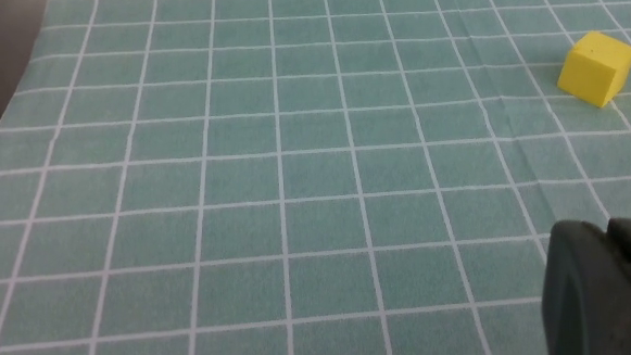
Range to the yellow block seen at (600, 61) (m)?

approx. 0.461 meters

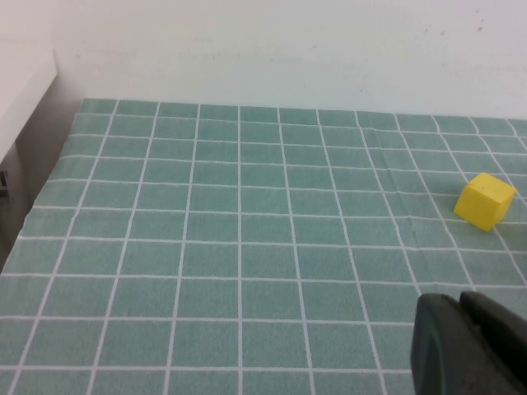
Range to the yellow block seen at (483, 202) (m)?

approx. 0.462 meters

